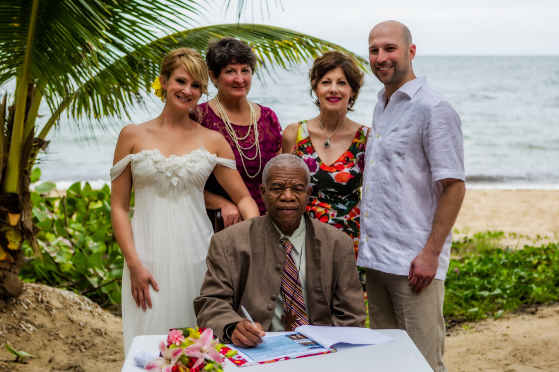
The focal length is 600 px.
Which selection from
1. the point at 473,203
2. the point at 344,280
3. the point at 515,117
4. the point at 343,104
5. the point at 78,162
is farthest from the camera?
the point at 515,117

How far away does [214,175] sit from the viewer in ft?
10.8

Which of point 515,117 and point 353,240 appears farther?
point 515,117

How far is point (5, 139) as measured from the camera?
13.7ft

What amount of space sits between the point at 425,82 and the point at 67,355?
132 inches

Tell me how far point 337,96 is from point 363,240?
2.68 feet

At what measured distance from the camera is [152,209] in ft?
10.3

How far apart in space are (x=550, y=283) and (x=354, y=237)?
3597mm

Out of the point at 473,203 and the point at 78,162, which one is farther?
the point at 78,162

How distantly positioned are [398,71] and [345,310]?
1.17 m

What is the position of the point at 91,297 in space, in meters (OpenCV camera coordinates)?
(-1.85, 1.10, 5.91)

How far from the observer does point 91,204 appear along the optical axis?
6871 mm

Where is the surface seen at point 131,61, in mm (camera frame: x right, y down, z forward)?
(-1073, -901, 4372)

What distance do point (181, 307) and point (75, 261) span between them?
282 cm

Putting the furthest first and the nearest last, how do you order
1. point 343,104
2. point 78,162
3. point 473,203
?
1. point 78,162
2. point 473,203
3. point 343,104

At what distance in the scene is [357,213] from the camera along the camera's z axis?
326 cm

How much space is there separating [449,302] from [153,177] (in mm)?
3773

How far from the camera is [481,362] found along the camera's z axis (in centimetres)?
460

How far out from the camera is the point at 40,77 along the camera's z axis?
3.32 m

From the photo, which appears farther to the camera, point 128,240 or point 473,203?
point 473,203

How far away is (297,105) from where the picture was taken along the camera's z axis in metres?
27.0

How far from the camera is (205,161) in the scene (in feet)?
10.2

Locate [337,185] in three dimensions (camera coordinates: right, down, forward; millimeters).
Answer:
(310, -3, 3195)
